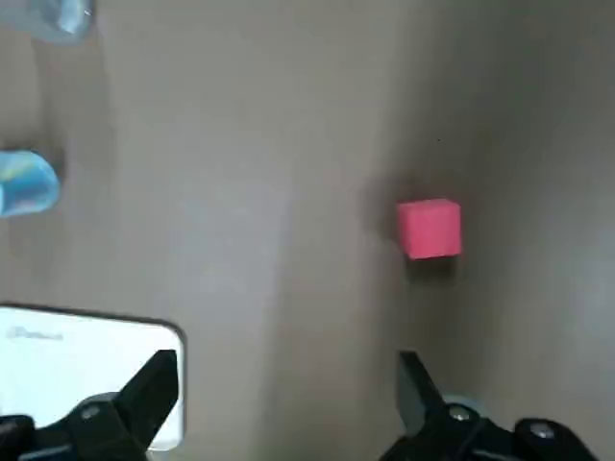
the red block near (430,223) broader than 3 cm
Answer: Yes
